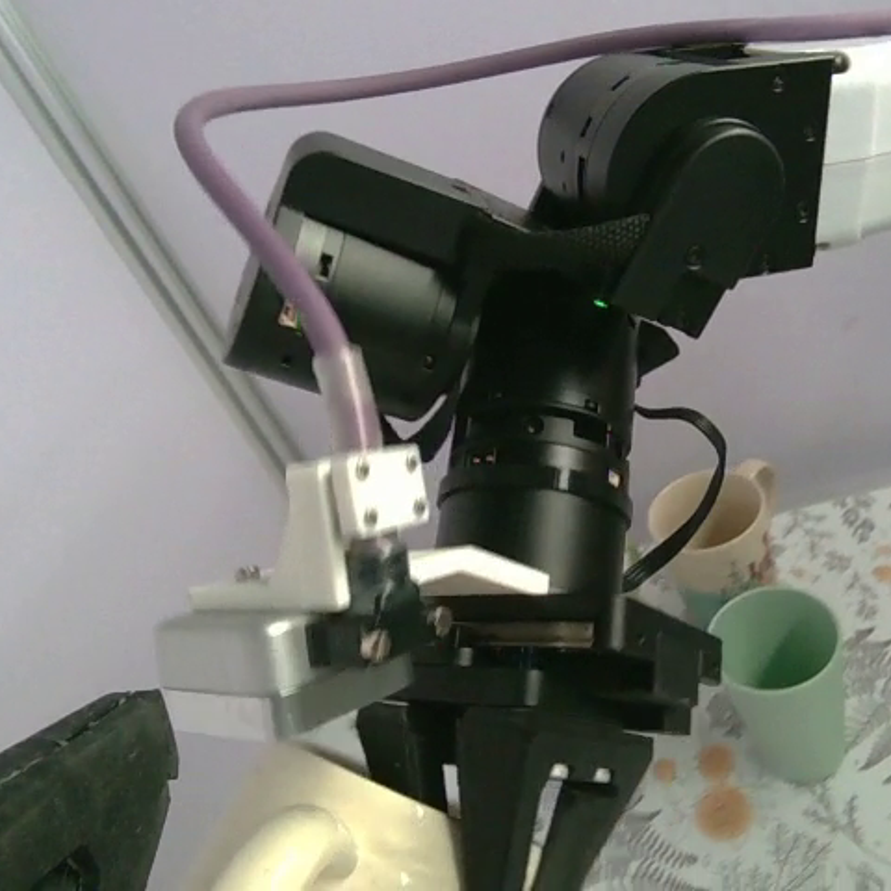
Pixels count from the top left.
Question: Which side should I shove the mint-green tumbler from, left or right, so it slides out of the frame across the closer side edge?
Answer: Left

Question: In a left-right mirrored copy of this photo, which side shows the beige patterned mug, right or left?
Answer: Left

Question: The mint-green tumbler would end up on which side, right or left, if the picture were turned through 180°?
Answer: Left

Question: Scanning the photo from its right edge to its left, does the centre come after or before the beige patterned mug?
Answer: After

